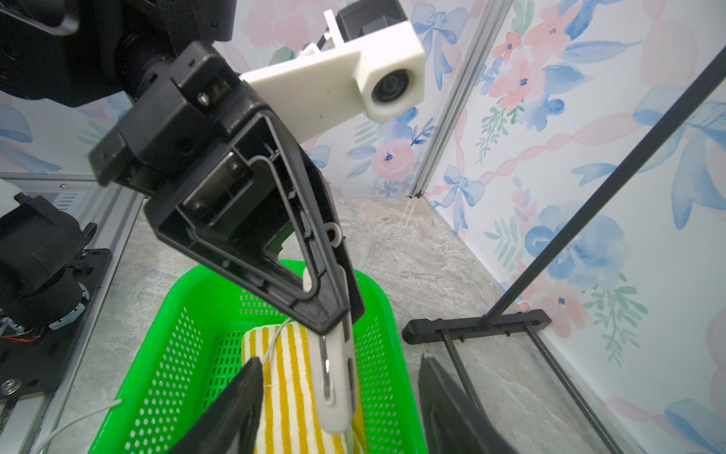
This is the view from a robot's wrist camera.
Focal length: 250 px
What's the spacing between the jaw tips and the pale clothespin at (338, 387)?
0.6 centimeters.
